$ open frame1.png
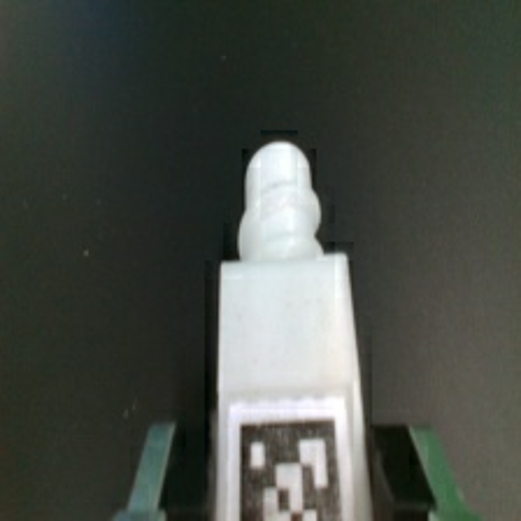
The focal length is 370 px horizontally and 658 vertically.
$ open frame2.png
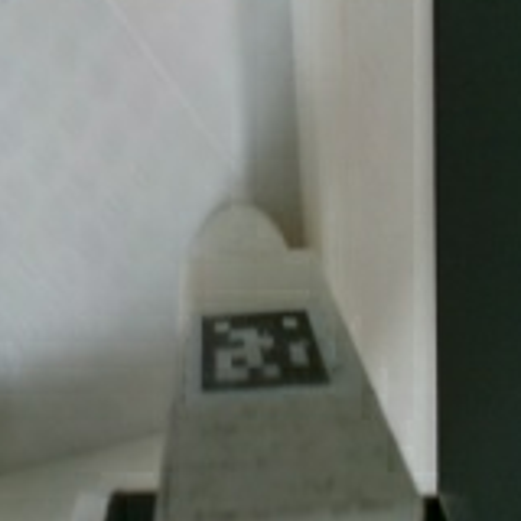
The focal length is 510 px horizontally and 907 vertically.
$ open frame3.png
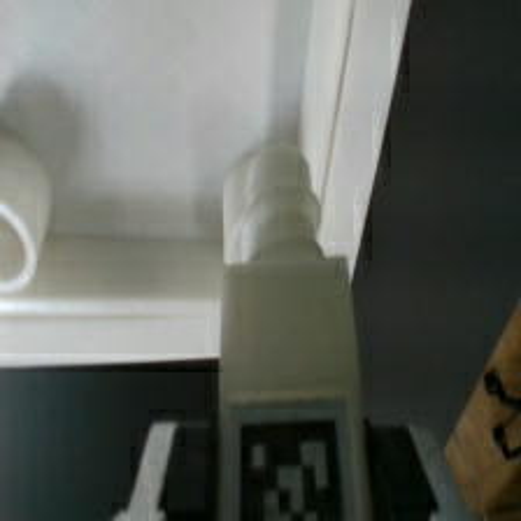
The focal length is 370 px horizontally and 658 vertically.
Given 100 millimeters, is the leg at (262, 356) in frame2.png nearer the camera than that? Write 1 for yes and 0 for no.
1

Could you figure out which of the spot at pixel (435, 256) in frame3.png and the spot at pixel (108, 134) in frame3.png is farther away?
the spot at pixel (435, 256) in frame3.png

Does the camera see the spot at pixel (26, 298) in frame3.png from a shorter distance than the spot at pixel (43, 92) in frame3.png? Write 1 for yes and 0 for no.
0

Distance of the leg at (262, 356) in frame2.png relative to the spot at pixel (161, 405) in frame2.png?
76 millimeters

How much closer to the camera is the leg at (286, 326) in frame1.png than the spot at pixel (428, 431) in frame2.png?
62 millimeters

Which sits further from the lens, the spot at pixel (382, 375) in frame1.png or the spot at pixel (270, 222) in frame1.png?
the spot at pixel (382, 375) in frame1.png

